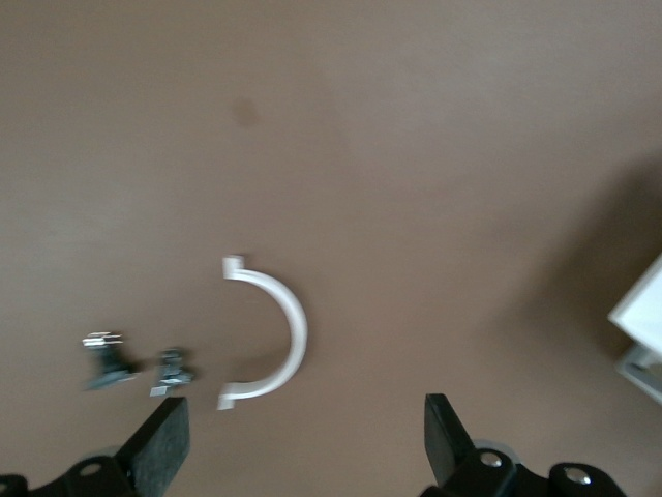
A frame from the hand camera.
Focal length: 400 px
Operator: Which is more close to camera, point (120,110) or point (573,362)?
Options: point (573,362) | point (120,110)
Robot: point (120,110)
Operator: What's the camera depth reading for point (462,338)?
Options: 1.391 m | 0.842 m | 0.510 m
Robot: 0.510 m
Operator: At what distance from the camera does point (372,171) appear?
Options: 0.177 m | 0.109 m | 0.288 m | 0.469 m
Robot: 0.469 m
